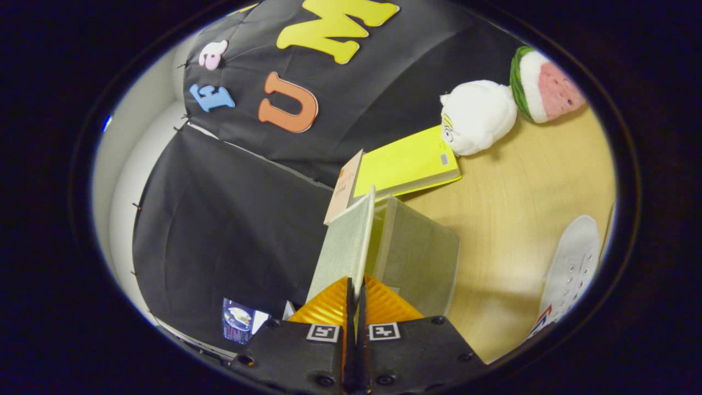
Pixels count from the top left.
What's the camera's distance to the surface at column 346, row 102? 529 mm
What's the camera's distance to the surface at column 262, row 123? 687 mm
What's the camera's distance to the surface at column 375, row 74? 399 mm
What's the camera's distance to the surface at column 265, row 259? 866 mm
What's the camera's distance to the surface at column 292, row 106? 582 mm
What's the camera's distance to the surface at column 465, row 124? 231 mm
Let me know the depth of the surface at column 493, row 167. 240 mm
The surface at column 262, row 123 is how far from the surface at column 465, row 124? 837 mm
